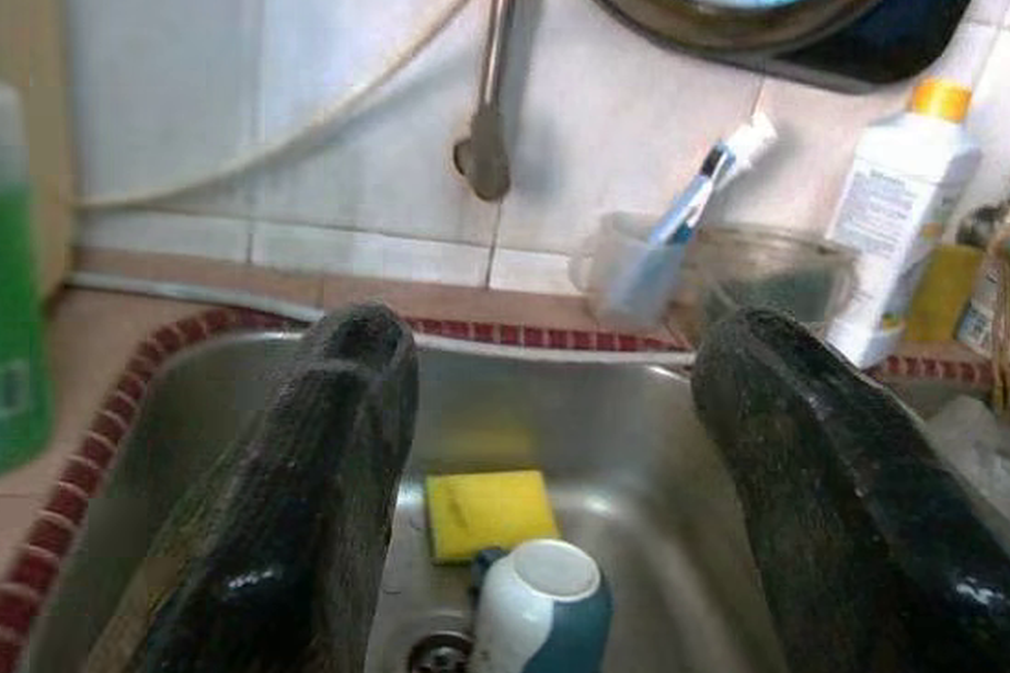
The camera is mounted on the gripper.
I'd like to know the width of the yellow sponge at (484, 512). Tell me briefly.
Somewhere near 2.4 inches.
What is the longest dimension of the yellow sponge at (484, 512)? Tell me briefly.
3.9 inches end to end.
From where this photo was taken, how far away is the orange cap at (941, 100)? Answer in a sentence.
The depth is 21.7 inches.
What's the distance from my viewpoint to the toothbrush at (694, 201)? Tell me briefly.
Somewhere near 21.4 inches.
What's the 3D distance the orange cap at (941, 100) to the toothbrush at (694, 201)? Answer in a sentence.
They're about 8.0 inches apart.
